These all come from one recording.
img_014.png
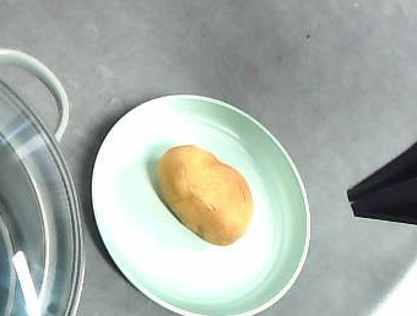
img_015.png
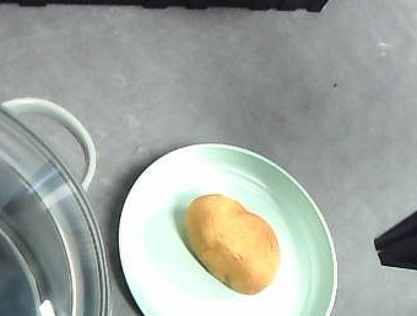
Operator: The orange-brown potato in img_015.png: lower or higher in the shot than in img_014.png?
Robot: lower
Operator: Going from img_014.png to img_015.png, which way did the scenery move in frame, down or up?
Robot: down
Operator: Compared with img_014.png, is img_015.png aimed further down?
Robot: no
